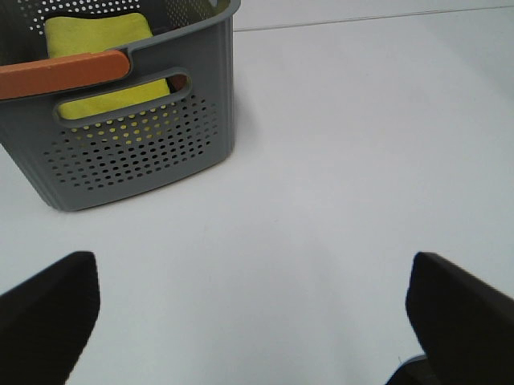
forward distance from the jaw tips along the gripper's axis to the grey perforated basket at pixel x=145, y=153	28.1cm
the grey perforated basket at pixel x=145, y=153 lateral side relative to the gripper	Left
